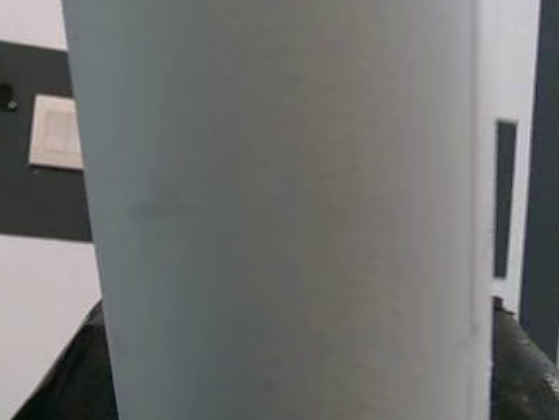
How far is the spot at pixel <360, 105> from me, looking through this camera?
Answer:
6.3 centimeters
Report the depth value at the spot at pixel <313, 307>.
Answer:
6.6 centimeters
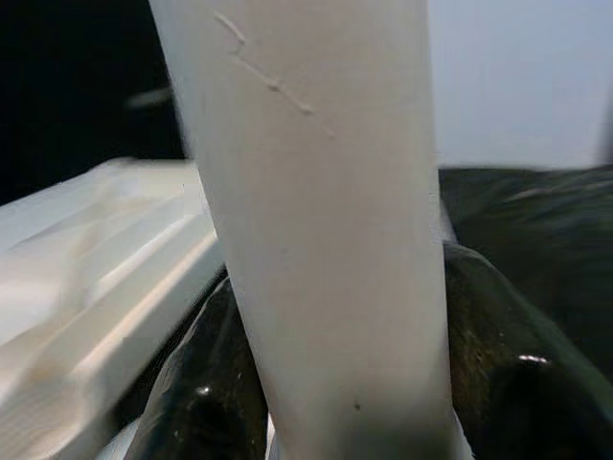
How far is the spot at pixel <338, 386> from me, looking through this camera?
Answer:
6.2 centimeters
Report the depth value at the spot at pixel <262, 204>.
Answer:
5.7 centimeters
